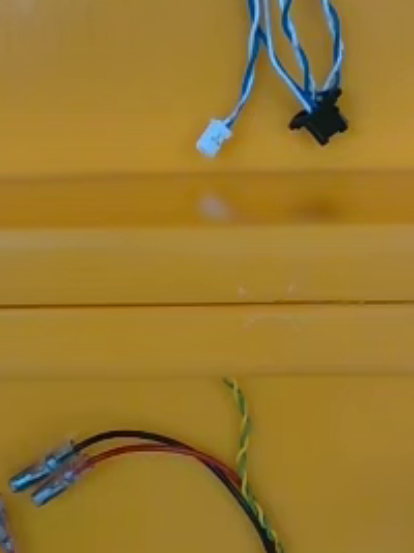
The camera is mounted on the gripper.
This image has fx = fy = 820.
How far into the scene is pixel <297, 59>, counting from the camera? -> ~8.3 inches.
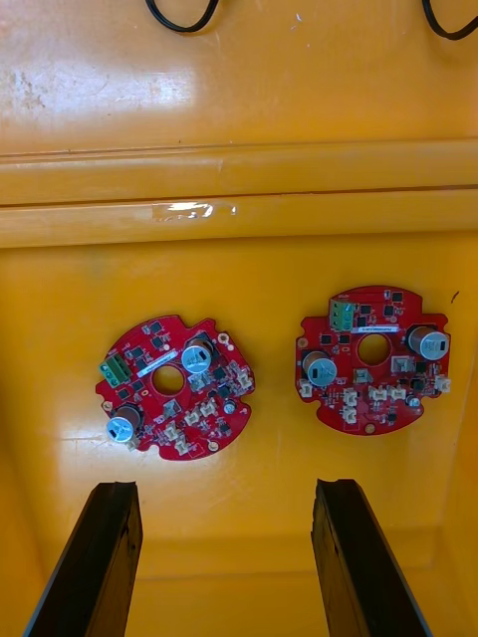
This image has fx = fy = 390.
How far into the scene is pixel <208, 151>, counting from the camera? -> ~5.6 inches.
